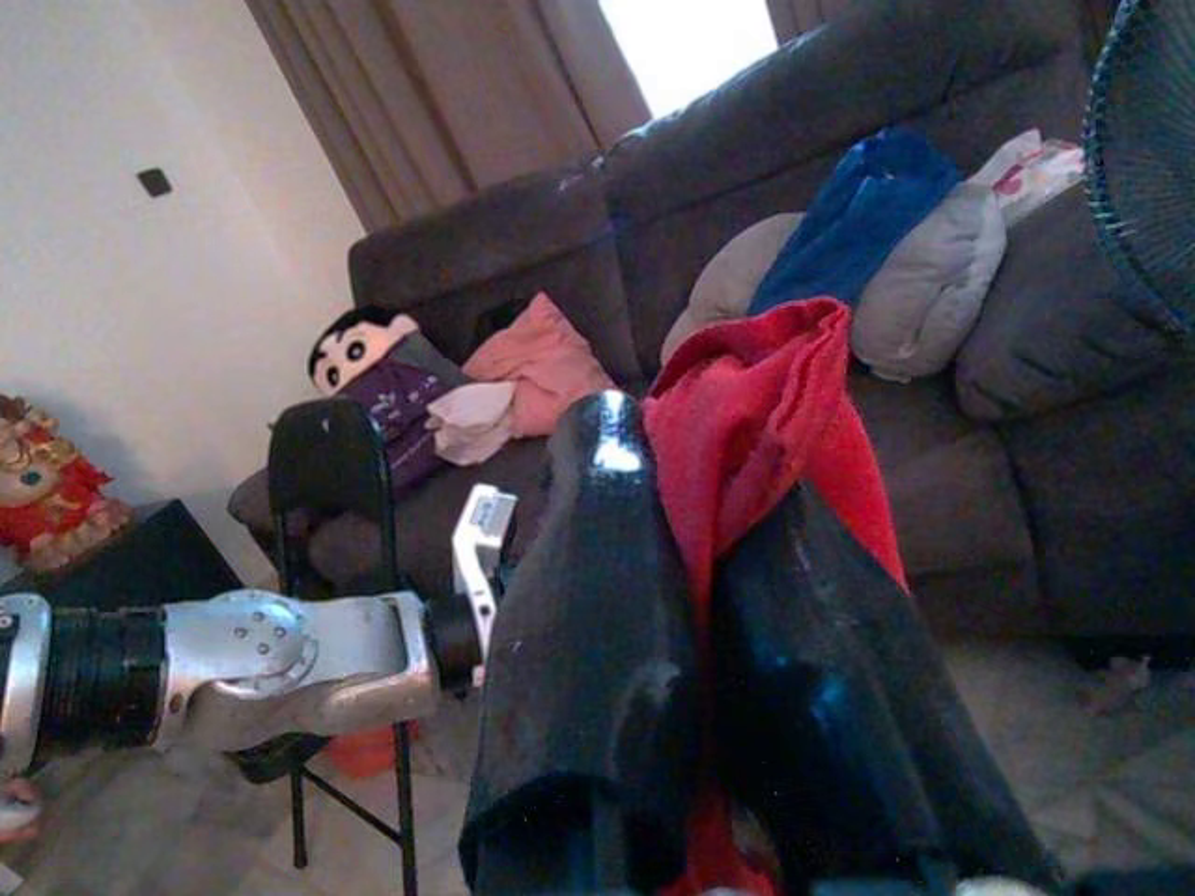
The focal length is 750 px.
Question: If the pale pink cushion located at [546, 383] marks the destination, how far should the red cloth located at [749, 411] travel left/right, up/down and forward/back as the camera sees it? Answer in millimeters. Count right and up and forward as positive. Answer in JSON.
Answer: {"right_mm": -115, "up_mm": 103, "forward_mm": 1376}

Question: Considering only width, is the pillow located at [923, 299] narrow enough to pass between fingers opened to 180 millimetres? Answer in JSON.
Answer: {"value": true}

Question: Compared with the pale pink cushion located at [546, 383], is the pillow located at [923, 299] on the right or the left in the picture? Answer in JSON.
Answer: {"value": "right"}

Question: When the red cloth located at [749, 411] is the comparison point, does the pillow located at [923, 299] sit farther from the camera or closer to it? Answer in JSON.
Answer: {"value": "farther"}

